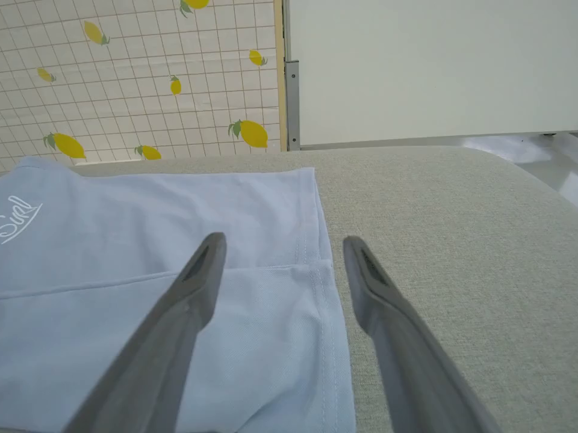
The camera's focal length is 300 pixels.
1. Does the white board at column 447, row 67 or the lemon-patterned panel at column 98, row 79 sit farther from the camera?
the white board
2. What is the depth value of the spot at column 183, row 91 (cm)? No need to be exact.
~84 centimetres
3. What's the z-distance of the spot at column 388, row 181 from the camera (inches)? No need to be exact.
~14 inches
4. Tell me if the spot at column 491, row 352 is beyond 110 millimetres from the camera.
yes
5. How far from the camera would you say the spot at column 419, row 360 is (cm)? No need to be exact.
~7 centimetres
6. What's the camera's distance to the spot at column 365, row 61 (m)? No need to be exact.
~0.97 metres
